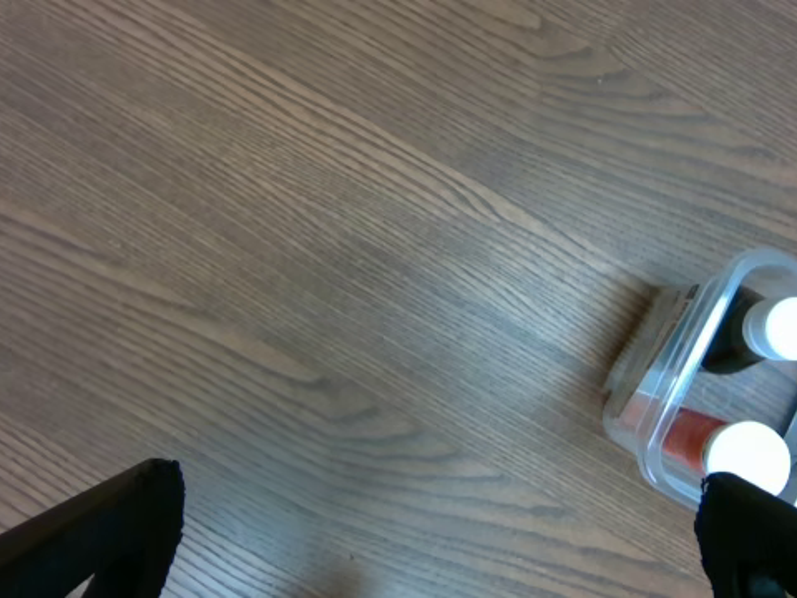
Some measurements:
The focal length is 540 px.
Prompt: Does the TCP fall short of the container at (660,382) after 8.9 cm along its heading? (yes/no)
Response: Yes

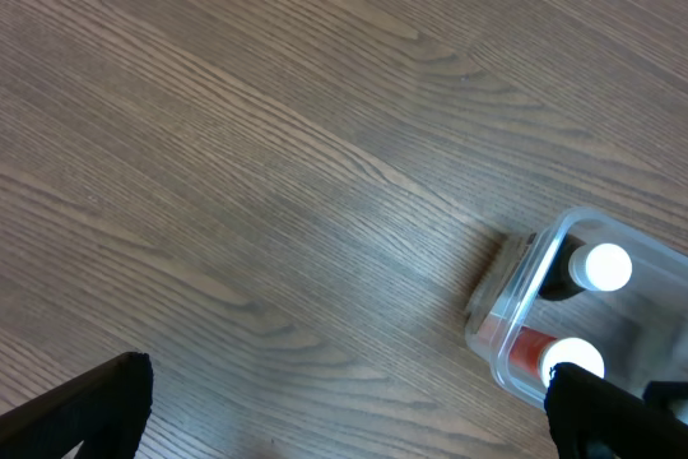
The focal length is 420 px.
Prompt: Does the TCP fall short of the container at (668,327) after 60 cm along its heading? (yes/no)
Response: No

